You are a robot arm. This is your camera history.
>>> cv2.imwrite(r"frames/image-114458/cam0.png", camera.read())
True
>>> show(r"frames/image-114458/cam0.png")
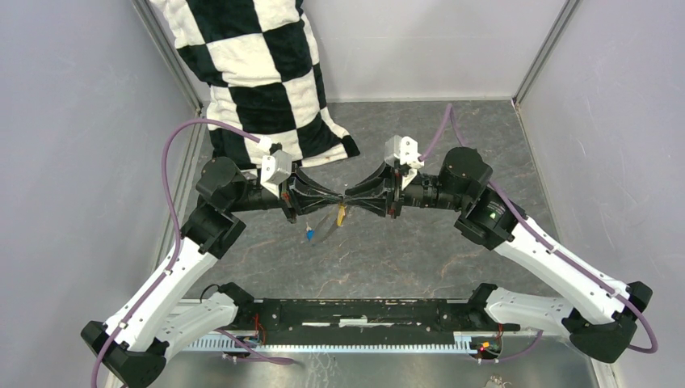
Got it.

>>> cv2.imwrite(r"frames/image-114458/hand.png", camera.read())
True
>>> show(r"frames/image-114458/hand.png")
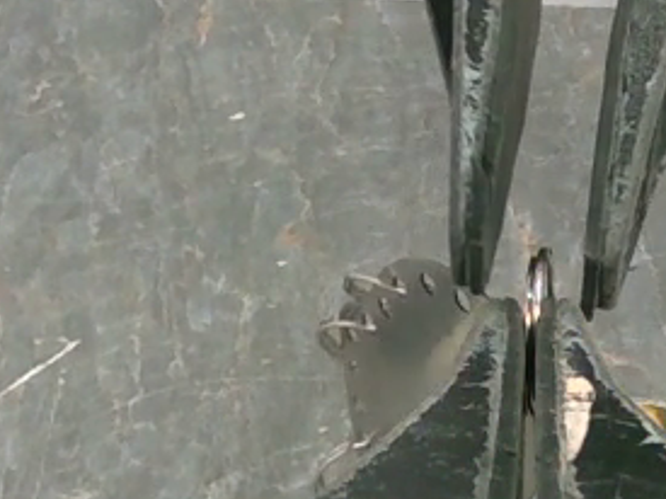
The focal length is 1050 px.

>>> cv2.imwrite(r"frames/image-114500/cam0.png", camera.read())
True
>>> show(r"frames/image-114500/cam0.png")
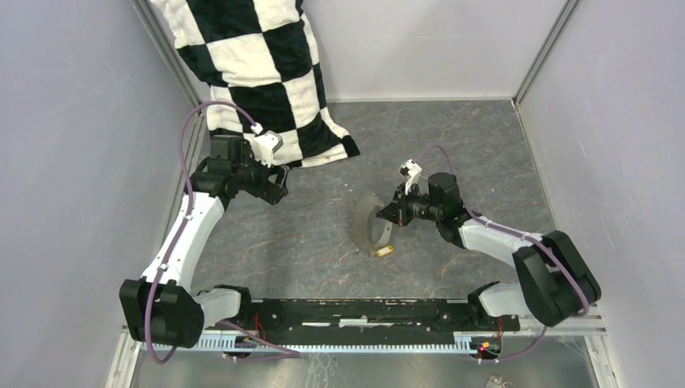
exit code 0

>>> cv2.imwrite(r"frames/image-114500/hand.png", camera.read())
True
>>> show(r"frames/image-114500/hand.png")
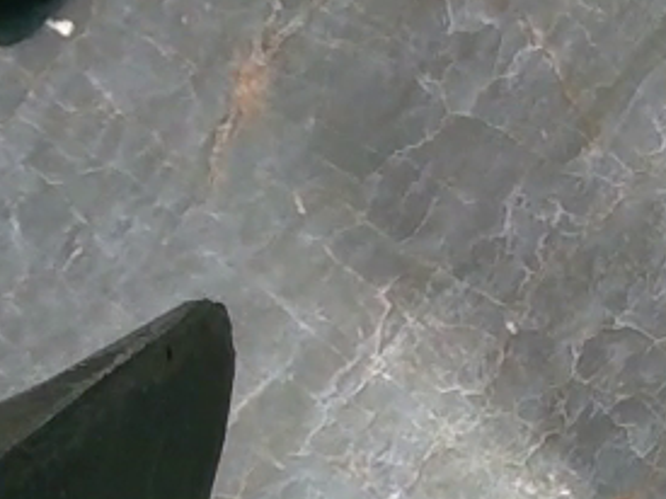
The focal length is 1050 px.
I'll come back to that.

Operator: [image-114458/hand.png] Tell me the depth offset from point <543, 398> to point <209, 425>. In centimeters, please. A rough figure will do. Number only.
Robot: 48
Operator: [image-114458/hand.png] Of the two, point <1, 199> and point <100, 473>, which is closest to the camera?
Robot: point <100, 473>
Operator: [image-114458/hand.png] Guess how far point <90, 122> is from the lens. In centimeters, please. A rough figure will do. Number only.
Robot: 77
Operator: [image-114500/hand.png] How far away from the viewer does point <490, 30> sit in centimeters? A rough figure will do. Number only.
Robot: 30
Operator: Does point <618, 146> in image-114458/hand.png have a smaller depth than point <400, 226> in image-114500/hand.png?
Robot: Yes.
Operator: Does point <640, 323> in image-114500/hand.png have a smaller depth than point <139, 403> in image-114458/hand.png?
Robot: Yes.
